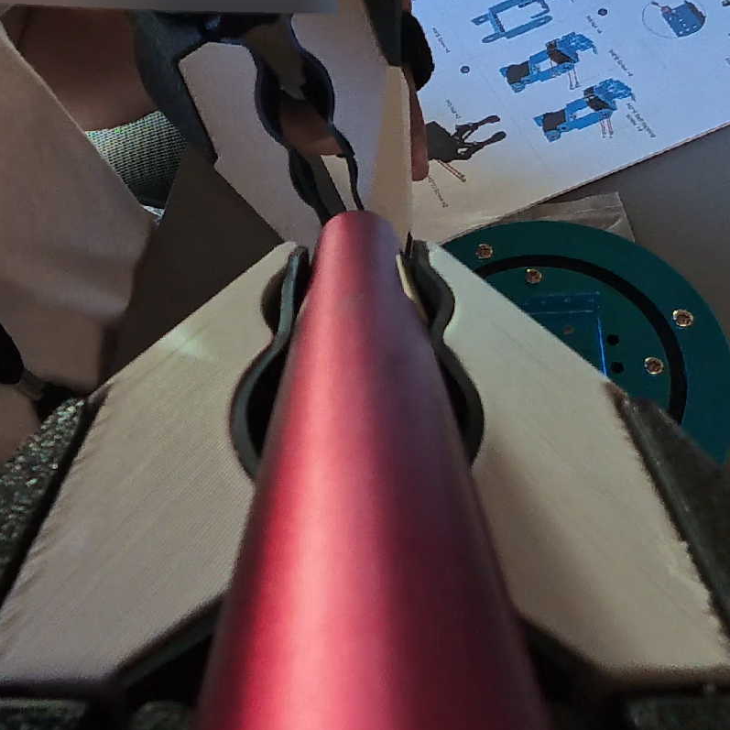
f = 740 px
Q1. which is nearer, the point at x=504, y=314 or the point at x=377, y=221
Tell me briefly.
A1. The point at x=504, y=314, by the look of it.

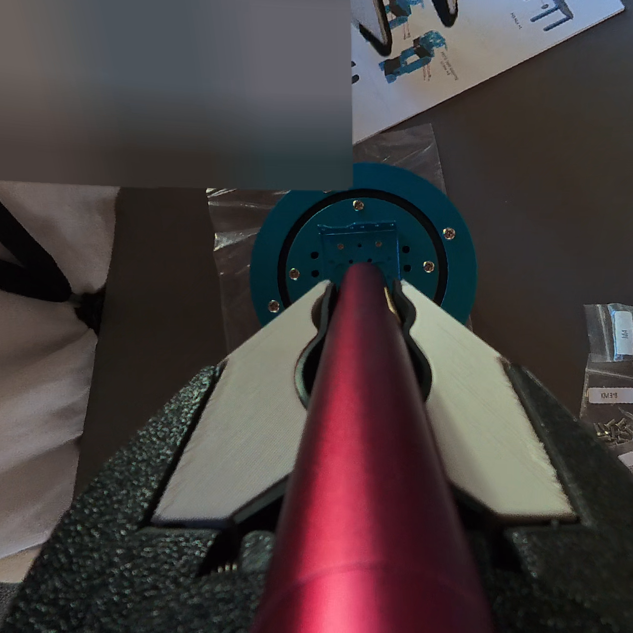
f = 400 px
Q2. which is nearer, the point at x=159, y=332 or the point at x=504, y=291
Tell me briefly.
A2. The point at x=504, y=291, by the look of it.

